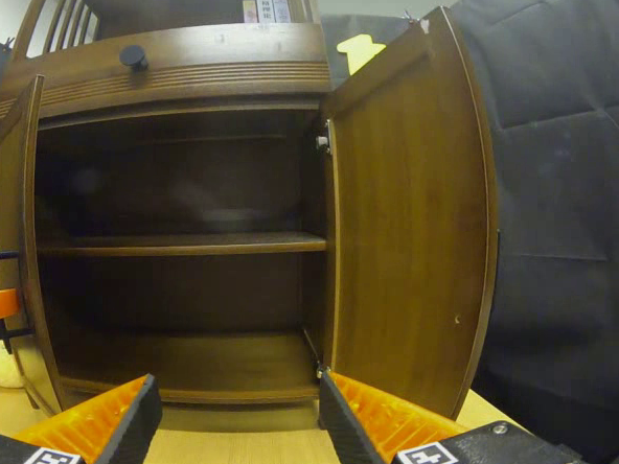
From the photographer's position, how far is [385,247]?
334 millimetres

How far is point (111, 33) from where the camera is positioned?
0.68 metres

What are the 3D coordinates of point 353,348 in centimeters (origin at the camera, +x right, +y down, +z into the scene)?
(6.3, 16.9, 40.9)

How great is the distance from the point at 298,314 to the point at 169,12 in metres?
1.03

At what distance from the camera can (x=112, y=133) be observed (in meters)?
0.49

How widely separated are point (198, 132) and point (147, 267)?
0.43 m

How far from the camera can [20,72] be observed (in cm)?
34.5

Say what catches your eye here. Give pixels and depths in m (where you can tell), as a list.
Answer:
- shelf [178, 245]
- wooden shoe cabinet [183, 70]: 0.409 m
- round knob [134, 59]: 0.358 m

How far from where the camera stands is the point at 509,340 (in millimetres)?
718

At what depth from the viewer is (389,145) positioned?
307mm

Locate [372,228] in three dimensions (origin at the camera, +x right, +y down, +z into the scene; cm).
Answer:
(6.9, -0.4, 36.1)

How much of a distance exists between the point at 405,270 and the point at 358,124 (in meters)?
0.19

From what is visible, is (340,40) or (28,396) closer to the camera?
(28,396)

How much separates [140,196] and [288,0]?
2.260 ft

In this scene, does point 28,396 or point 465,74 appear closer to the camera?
point 465,74

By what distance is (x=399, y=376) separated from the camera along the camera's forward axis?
0.29m

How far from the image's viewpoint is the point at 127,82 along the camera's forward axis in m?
0.39

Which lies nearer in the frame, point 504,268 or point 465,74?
point 465,74
